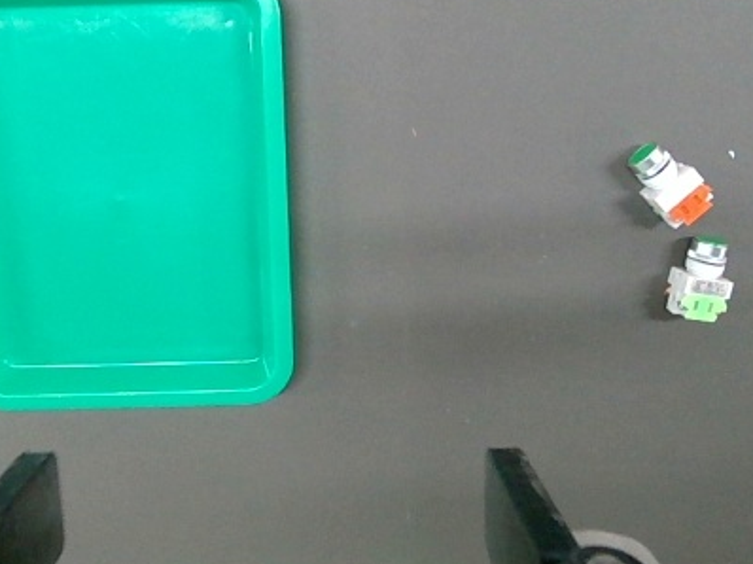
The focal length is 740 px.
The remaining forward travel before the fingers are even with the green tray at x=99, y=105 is 39.9 centimetres.
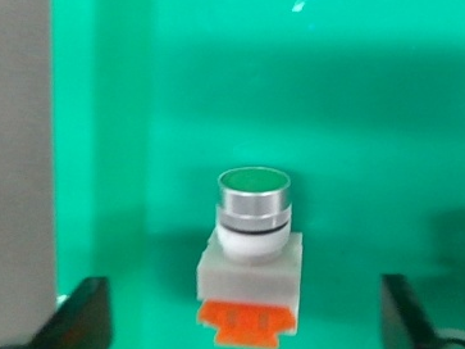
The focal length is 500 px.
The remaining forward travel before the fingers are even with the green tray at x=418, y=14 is 1.5 centimetres.
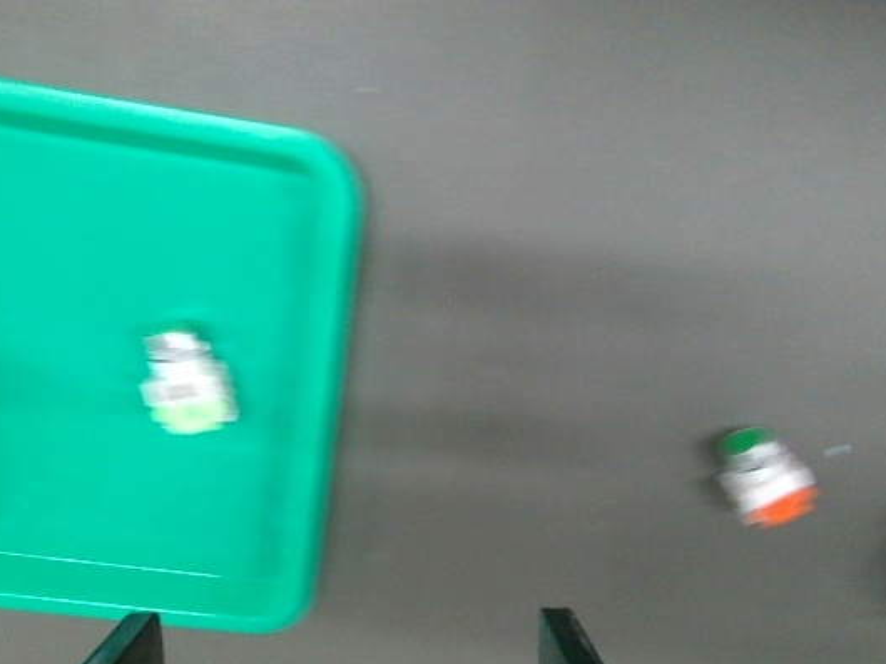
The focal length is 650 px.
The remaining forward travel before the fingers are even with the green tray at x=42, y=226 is 21.3 centimetres.
